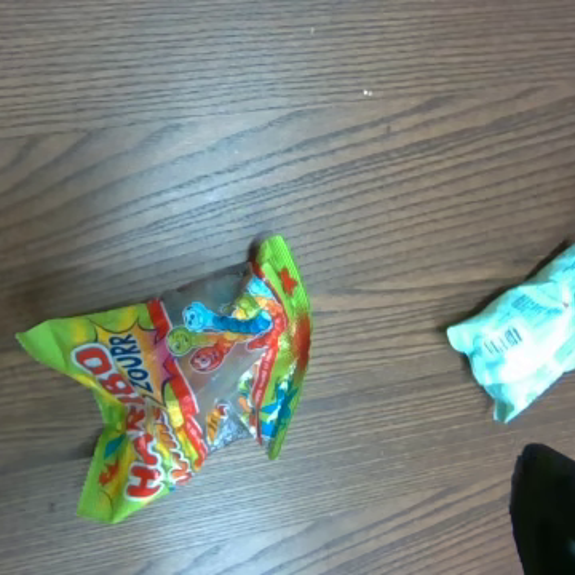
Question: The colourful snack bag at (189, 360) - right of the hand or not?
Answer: no

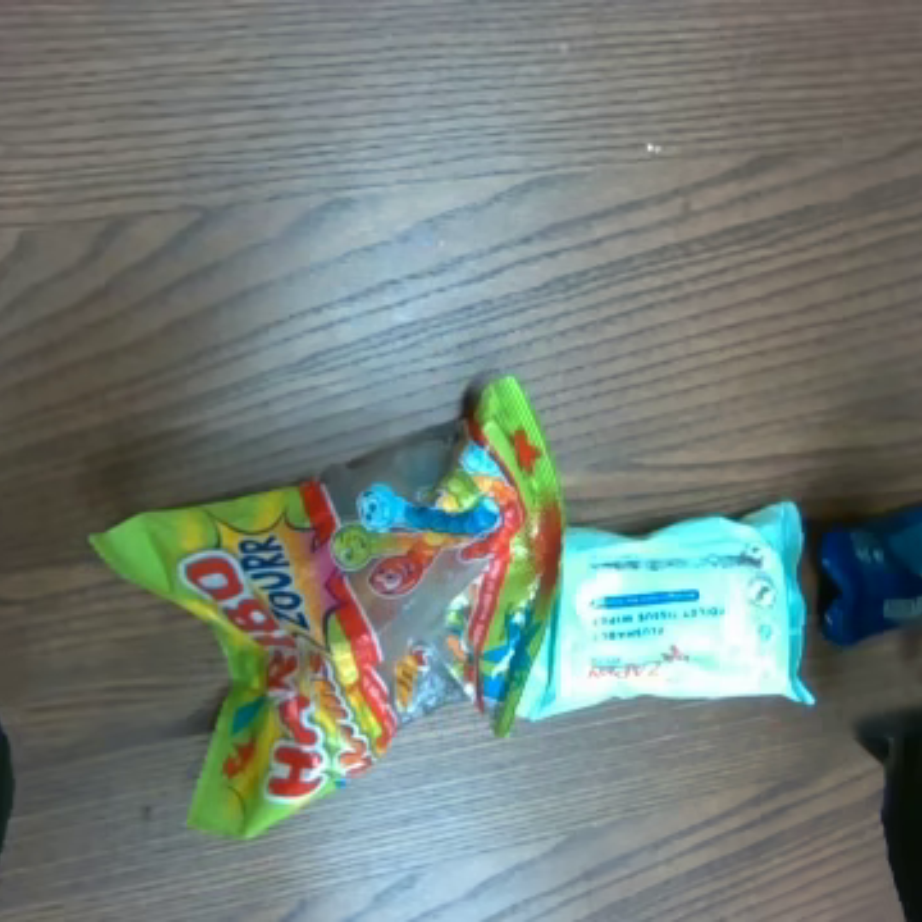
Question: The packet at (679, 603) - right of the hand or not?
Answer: yes

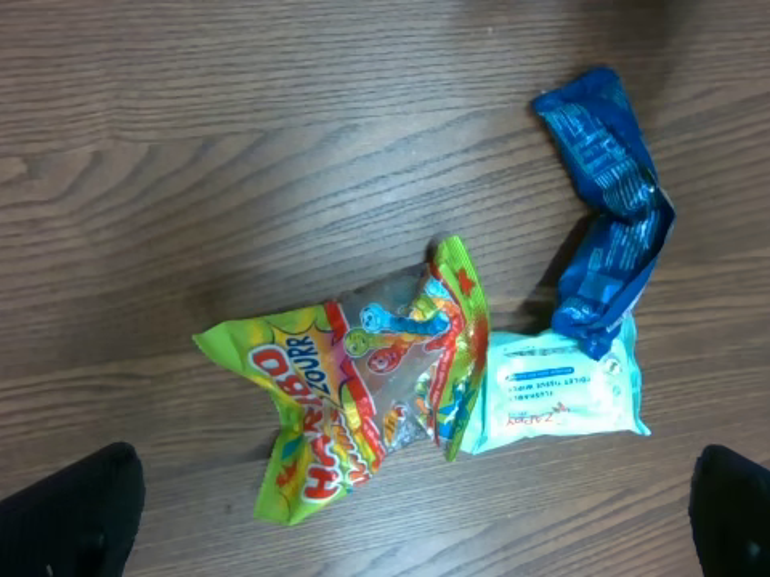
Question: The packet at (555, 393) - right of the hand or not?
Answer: yes

